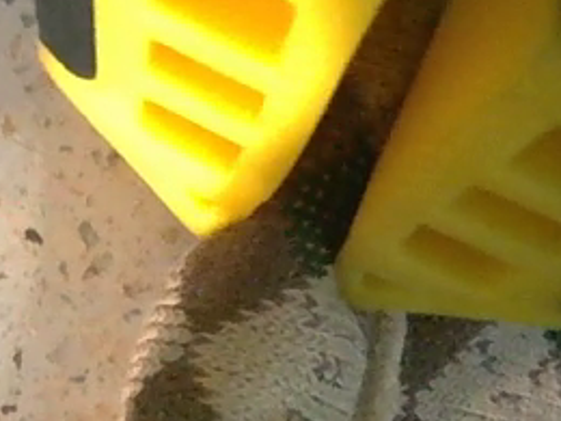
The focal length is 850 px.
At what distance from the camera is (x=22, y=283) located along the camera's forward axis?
10.0 cm

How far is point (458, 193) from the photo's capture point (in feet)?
0.222

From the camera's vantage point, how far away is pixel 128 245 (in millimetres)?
108

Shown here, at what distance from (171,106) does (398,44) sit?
1.57 inches

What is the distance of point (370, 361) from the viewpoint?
0.107m

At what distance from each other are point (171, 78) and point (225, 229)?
0.029 metres

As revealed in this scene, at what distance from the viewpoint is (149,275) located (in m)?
0.109

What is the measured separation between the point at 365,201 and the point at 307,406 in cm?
2.4

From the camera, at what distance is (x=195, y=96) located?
72 mm

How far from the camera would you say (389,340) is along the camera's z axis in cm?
11.1

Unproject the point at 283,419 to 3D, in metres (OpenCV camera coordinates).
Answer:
(0.000, 0.022, 0.091)

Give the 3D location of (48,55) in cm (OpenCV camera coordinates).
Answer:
(-2.3, -1.6, 8.2)

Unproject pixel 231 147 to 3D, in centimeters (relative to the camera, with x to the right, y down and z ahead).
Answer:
(-0.5, -0.6, 8.1)

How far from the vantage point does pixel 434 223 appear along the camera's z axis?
0.239 ft

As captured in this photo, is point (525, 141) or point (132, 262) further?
point (132, 262)

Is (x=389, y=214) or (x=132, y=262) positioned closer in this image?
(x=389, y=214)

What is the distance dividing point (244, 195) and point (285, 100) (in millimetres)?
24

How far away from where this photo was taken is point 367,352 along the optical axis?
107mm
